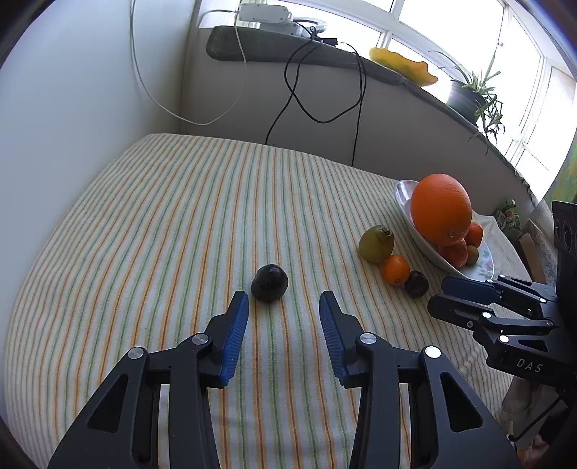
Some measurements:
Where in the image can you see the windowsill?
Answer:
(325, 61)
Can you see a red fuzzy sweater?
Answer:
No
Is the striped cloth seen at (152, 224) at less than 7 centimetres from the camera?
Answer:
No
